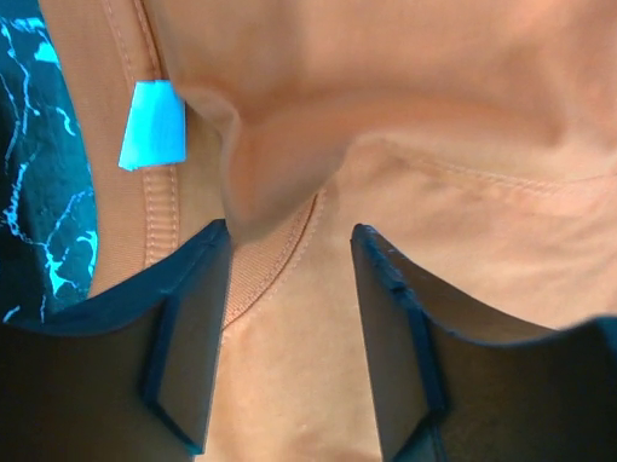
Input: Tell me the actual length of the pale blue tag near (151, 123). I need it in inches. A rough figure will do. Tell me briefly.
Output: Judging from the image, the pale blue tag near (151, 123) is about 1 in long.
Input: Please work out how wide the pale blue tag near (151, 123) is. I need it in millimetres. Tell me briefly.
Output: To grasp the pale blue tag near (151, 123), the gripper must open about 18 mm.
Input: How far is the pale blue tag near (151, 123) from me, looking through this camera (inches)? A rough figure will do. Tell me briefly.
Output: The camera is separated from the pale blue tag near (151, 123) by 6 in.
